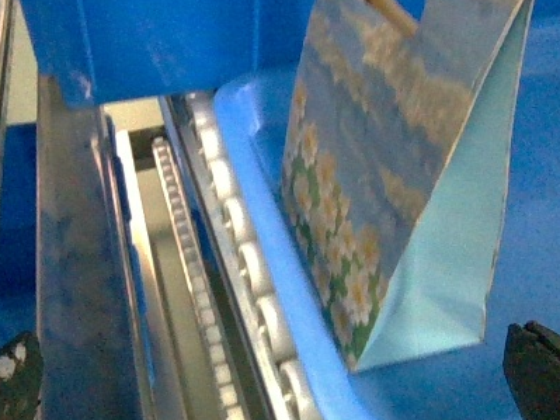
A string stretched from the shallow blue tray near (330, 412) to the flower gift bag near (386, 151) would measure 92 mm.
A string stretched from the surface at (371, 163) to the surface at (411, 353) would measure 82 mm.
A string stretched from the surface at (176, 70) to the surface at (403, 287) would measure 214 mm.
